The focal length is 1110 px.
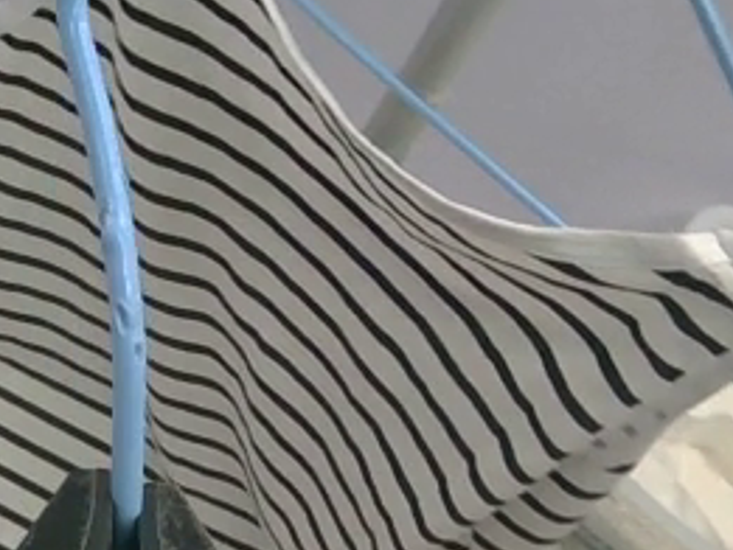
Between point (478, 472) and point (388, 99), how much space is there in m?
0.19

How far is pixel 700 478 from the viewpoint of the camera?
722 mm

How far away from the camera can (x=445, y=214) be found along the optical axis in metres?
0.35

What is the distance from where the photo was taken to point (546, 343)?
0.37m

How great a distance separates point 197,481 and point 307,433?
0.337 feet

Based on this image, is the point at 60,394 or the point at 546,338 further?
the point at 60,394

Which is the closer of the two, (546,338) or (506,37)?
(546,338)

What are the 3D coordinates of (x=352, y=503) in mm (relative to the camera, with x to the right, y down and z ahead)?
(-6, 97, 472)

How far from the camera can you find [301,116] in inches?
14.84

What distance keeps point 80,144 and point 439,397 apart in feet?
0.62

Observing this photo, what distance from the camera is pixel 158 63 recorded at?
0.41m

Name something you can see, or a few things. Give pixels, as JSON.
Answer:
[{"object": "hanger", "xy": [119, 332]}]

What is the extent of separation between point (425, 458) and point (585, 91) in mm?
364

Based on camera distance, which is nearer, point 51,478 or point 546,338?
point 546,338

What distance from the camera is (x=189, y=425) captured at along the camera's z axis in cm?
53.7

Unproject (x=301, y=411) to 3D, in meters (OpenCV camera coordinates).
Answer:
(-0.028, 0.059, 0.481)

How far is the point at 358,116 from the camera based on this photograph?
0.72m

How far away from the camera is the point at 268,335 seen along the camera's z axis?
47.2 cm
